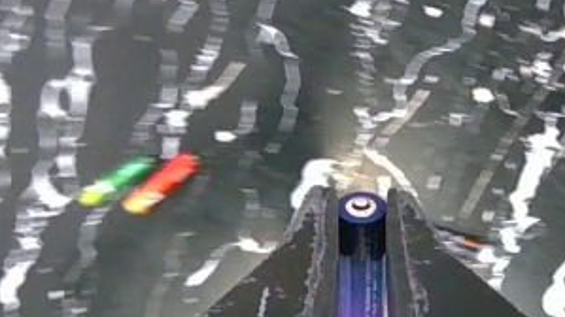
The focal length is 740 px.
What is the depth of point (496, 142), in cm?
34.9
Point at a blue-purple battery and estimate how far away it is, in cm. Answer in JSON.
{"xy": [363, 212], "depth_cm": 13.0}
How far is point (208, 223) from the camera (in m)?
0.39
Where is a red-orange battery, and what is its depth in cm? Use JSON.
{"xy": [174, 174], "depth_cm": 38.7}
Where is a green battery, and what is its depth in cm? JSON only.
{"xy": [133, 170], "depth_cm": 39.4}
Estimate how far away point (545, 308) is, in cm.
33.4
